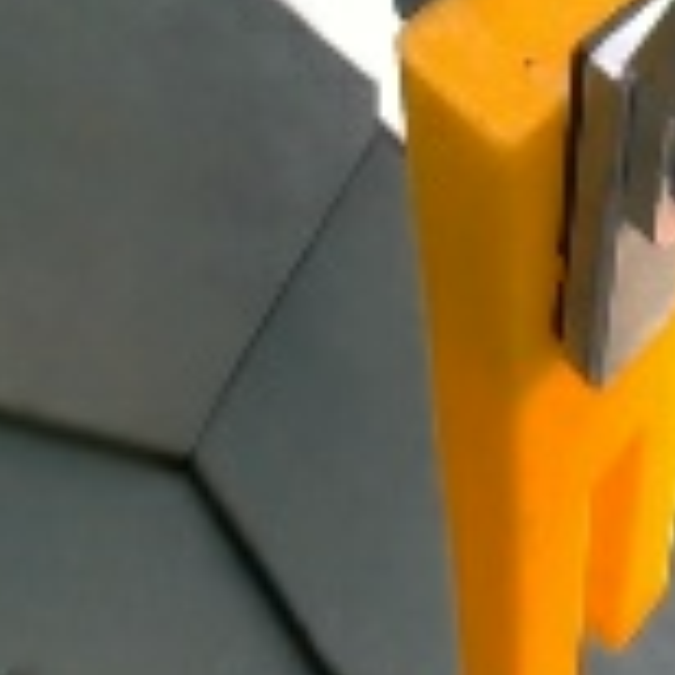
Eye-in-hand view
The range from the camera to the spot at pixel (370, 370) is 20.5in.
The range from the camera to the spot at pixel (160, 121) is 19.9in.
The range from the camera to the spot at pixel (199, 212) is 20.4in.
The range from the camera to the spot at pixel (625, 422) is 6.4in.
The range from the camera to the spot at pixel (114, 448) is 18.6in.
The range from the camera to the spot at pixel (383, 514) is 18.5in.
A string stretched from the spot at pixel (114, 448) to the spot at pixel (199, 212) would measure 4.0in.
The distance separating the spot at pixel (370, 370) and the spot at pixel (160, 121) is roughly 5.2in.
